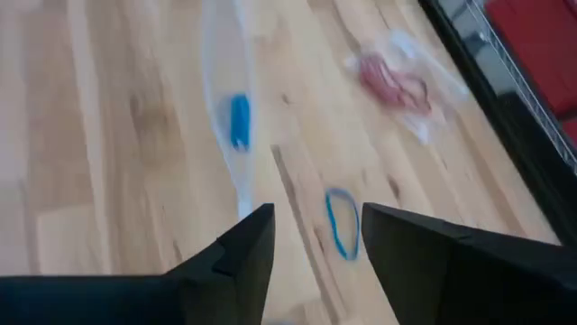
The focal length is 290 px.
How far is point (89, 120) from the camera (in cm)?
28.7
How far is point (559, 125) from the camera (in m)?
1.045
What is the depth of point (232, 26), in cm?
38.2
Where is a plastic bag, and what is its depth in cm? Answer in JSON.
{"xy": [407, 80], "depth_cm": 43.4}
